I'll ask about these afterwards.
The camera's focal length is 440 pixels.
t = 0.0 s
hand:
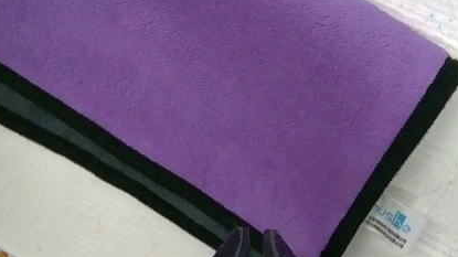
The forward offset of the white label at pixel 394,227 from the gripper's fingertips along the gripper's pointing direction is 4.5 centimetres.
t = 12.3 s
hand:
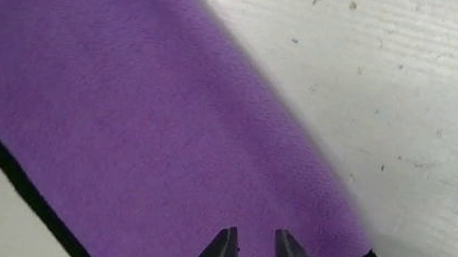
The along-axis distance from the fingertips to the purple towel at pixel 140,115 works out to 7.9 centimetres.
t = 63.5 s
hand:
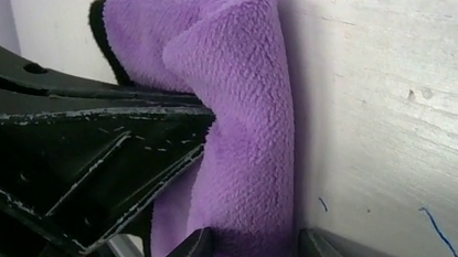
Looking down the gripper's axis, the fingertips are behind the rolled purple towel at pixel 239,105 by 2.2 centimetres.
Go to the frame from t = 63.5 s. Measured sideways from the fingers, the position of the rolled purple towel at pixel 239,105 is 0.5 centimetres to the left.
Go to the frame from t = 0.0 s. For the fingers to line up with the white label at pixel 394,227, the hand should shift 7.1 centimetres to the right.
